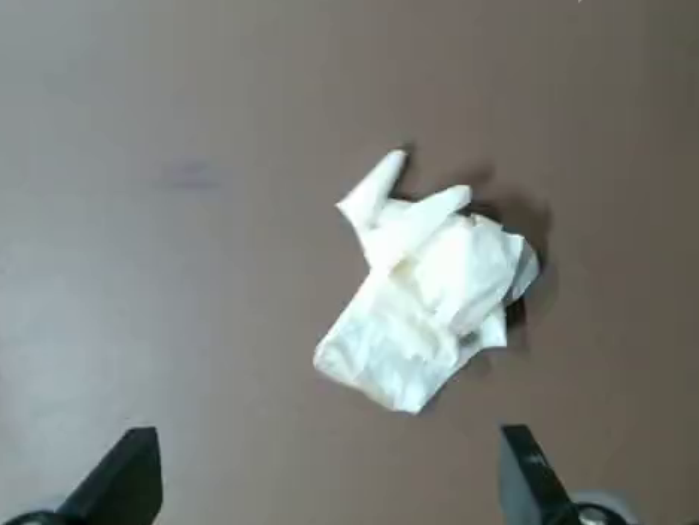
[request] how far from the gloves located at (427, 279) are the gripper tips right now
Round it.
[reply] About 22 cm.
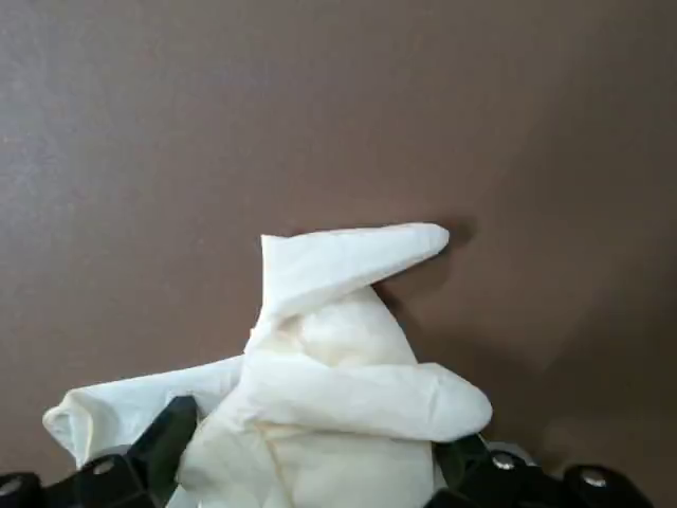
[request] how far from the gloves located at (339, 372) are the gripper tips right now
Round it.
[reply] About 5 cm.
